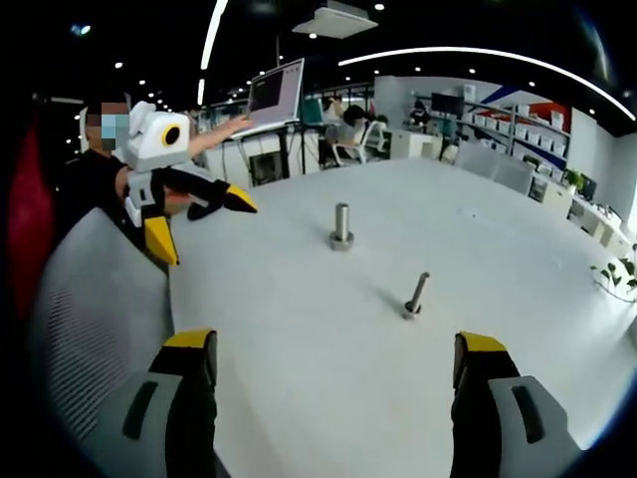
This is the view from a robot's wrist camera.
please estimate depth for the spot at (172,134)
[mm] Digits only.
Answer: 170
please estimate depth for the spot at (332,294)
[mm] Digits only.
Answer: 239
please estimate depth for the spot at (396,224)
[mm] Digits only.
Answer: 374
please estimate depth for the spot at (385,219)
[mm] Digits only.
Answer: 392
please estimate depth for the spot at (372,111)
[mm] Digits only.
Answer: 3888
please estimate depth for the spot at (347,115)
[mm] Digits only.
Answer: 2163
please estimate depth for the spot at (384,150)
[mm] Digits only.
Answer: 2983
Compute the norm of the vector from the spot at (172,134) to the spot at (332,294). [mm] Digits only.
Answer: 265
